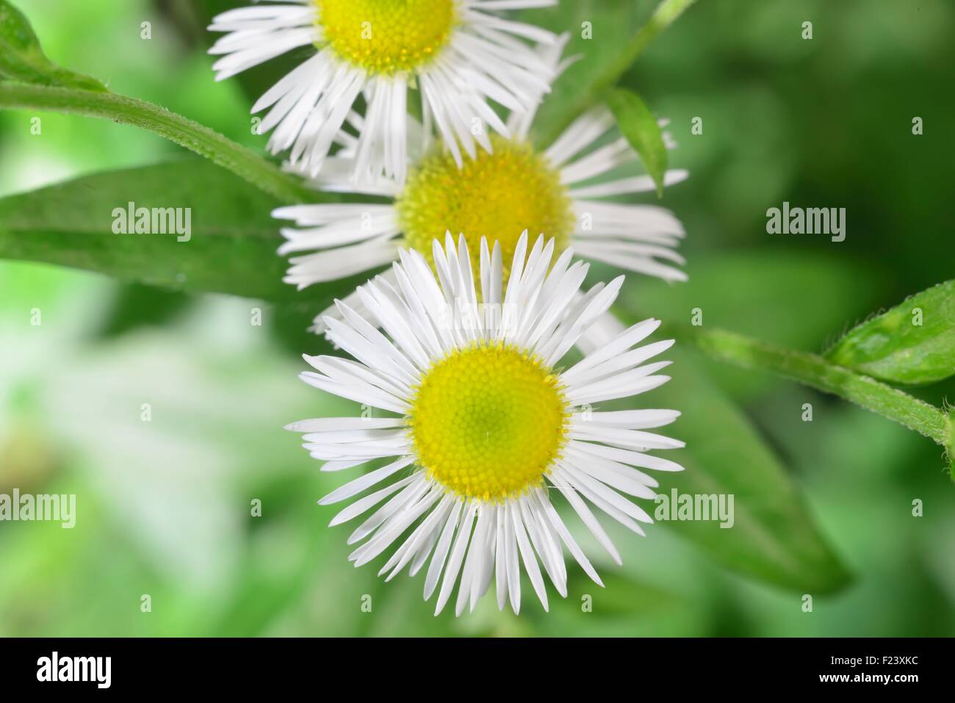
Q1. I'd like the distance from the camera to the daisy flower seen at (x=490, y=203).
A1. The daisy flower seen at (x=490, y=203) sits about 56 millimetres away.

Q2. Tell me the distance from the viewpoint to the yellow disc floret seen at (x=485, y=200).
A2. Looks like 56 millimetres.

Q3. What's the range from the camera to the point at (x=298, y=6)?
A3. The camera is 55 millimetres from the point at (x=298, y=6).

Q4. Work out how far the point at (x=216, y=418) is from the camera's viewpoint.
A4. Depth: 76 millimetres.

Q5. Give the depth of the point at (x=944, y=10) relative to the camera.
A5. Looks like 79 millimetres.

